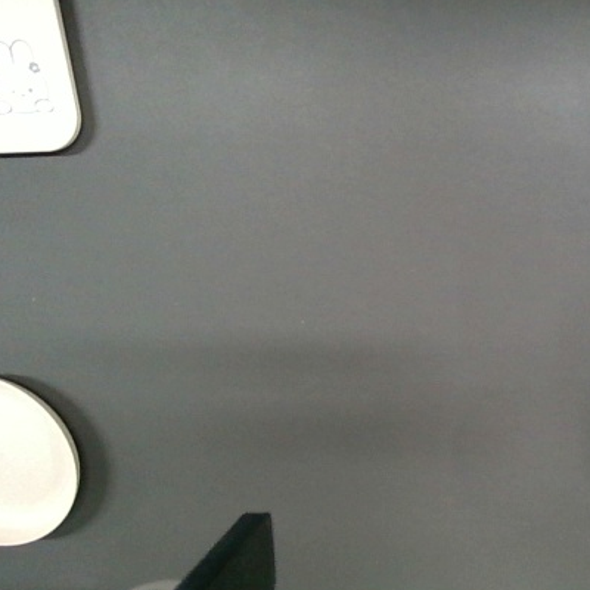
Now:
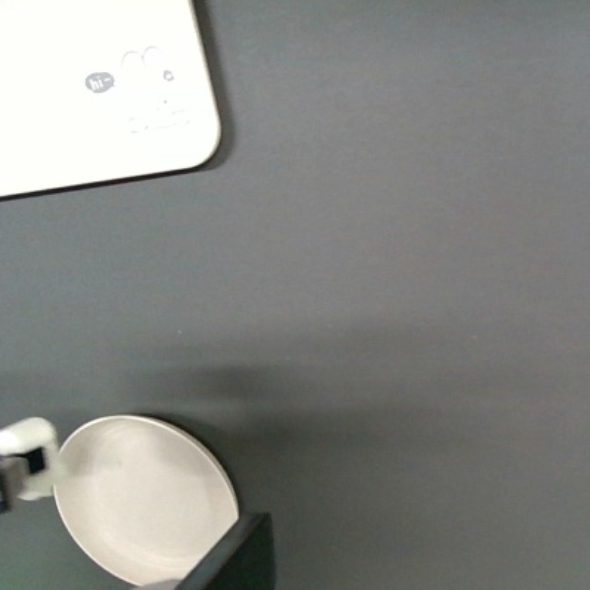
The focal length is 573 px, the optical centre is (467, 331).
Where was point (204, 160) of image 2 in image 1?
[63, 146]
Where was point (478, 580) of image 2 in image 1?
[301, 541]
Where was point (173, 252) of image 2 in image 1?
[31, 227]
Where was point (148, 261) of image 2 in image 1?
[6, 233]
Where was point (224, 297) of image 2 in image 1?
[79, 271]
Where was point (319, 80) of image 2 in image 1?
[173, 88]
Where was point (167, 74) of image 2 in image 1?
[33, 66]
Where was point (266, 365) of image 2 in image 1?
[115, 335]
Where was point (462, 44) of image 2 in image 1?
[296, 72]
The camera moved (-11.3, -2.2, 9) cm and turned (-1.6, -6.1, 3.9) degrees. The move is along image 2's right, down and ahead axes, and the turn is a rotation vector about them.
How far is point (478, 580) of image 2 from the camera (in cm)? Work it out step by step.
In image 1: (301, 541)
Lens distortion: small
Corrected for the turn = (301, 541) rotated by (1.6, 6.1, -3.9) degrees = (380, 527)
Disparity in x = 380 - 478 = -98 px
Pixels from centre = 380 - 467 = -87 px
Depth = (focal length * move right - pixels from centre * move ahead) / disparity = (573 * (-11.3) - (-87) * 9) / (-98) = (-6474.9 - (-783)) / (-98) = -5691.9 / (-98) = 58.1 cm
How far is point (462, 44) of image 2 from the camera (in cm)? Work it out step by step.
In image 1: (296, 72)
Lens distortion: small
Corrected for the turn = (296, 72) rotated by (1.6, 6.1, -3.9) degrees = (342, 70)
Disparity in x = 342 - 462 = -120 px
Pixels from centre = 342 - 467 = -125 px
Depth = (focal length * move right - pixels from centre * move ahead) / disparity = (573 * (-11.3) - (-125) * 9) / (-120) = (-6474.9 - (-1125)) / (-120) = -5349.9 / (-120) = 44.6 cm
